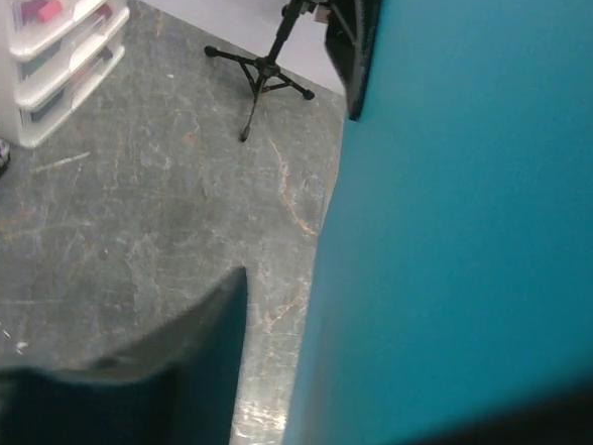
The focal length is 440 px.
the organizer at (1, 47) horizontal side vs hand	Left.
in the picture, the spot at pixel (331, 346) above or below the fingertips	Below.
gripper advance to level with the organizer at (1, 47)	0.303 m.
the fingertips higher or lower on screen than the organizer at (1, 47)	Lower.
